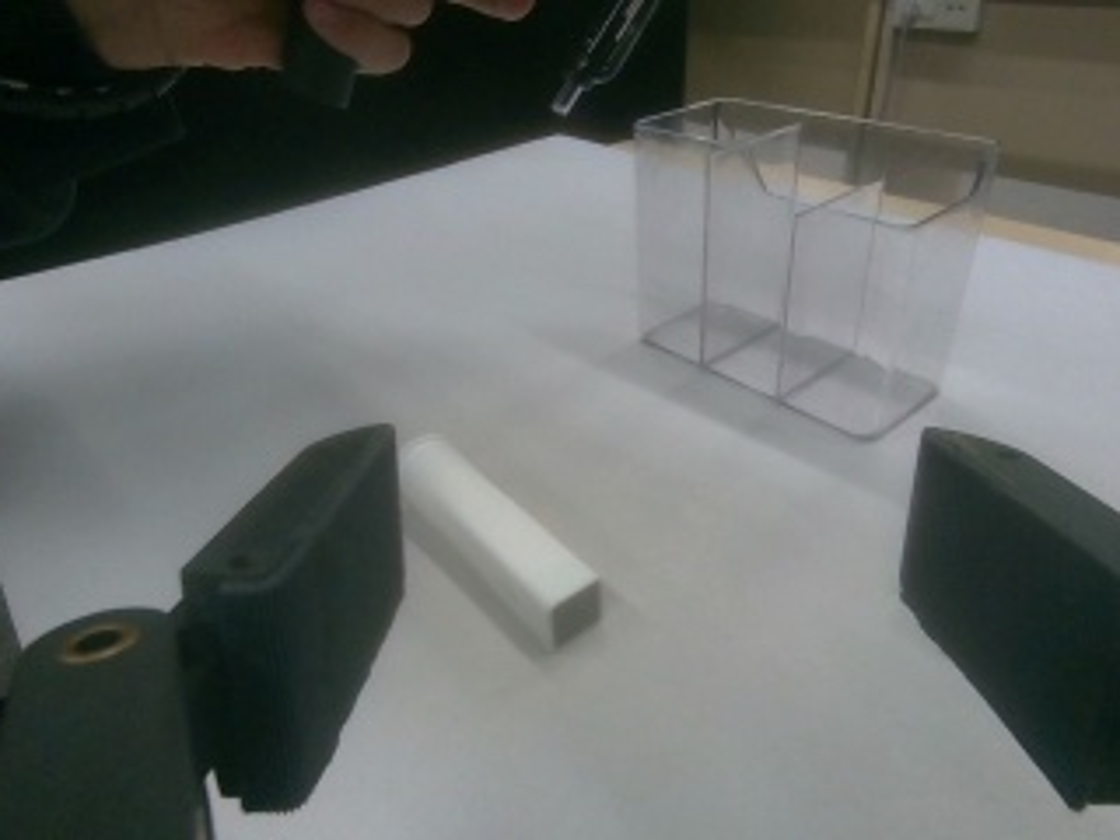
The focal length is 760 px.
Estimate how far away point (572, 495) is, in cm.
27.5
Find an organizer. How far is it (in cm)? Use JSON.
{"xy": [810, 211], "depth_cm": 26.6}
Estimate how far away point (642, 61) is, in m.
1.36
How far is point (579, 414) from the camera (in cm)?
31.8
